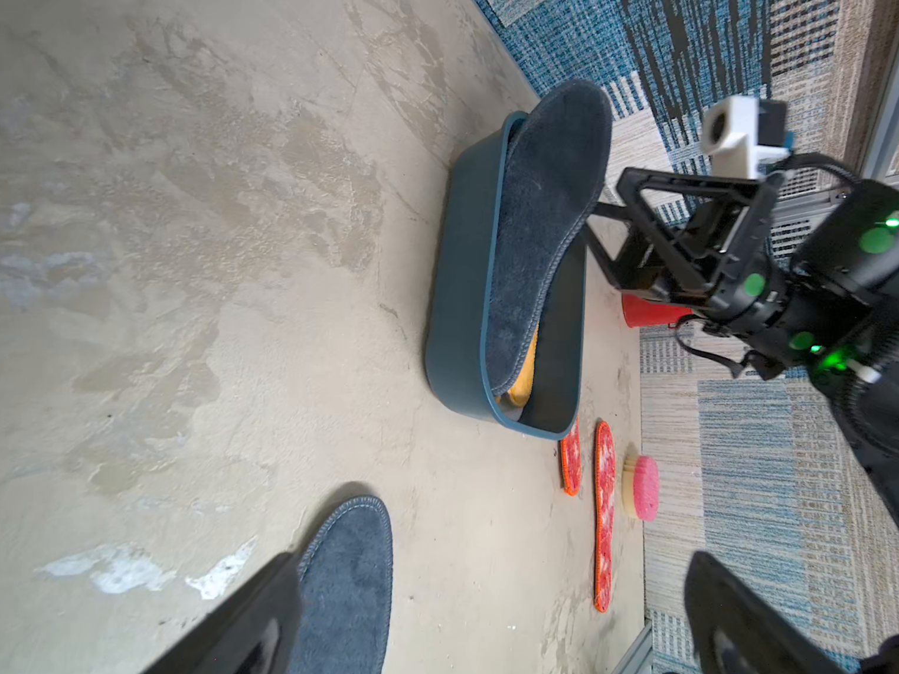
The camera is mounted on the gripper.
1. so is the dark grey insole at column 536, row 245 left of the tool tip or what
No
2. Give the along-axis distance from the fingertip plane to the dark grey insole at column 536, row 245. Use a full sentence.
The approach-axis offset between the TCP and the dark grey insole at column 536, row 245 is 25.7 cm.
